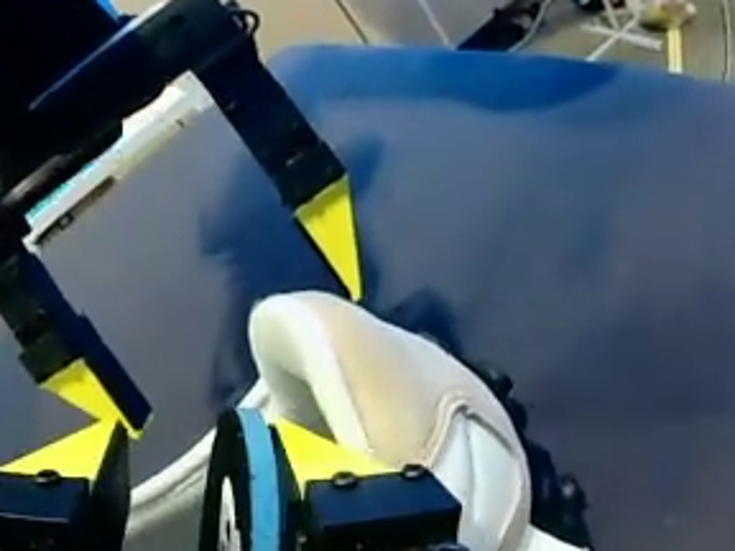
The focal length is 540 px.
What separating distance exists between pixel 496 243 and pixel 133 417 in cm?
19.0

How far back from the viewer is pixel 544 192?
280 mm

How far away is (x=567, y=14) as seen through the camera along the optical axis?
2.122 meters

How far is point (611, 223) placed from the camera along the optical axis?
0.240 meters

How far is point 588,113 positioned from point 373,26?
1.983 m

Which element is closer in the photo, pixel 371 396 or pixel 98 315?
pixel 371 396

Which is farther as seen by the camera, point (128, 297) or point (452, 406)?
point (128, 297)

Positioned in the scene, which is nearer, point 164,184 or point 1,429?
point 1,429

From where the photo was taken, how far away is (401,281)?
0.295 m

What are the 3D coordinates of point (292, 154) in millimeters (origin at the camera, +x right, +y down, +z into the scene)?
(-23, -37, 163)

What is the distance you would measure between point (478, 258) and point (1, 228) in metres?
0.219

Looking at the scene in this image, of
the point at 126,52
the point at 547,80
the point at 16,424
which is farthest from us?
the point at 16,424

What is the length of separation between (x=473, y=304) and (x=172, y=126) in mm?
1520

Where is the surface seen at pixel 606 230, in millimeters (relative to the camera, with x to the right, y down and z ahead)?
(115, -17, 239)

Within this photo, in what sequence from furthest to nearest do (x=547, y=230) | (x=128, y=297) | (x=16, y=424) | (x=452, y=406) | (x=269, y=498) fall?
(x=128, y=297) → (x=16, y=424) → (x=547, y=230) → (x=452, y=406) → (x=269, y=498)

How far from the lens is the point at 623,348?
0.638 ft

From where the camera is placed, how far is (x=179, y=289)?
1.400ft

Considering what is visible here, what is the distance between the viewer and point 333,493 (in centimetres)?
8.0

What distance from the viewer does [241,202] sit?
49.4cm

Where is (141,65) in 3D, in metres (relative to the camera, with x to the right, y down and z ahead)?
(-0.067, -0.065, 0.145)

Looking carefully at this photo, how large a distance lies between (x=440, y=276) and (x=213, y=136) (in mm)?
557

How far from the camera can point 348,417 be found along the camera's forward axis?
9.4 centimetres

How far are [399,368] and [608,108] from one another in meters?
0.263
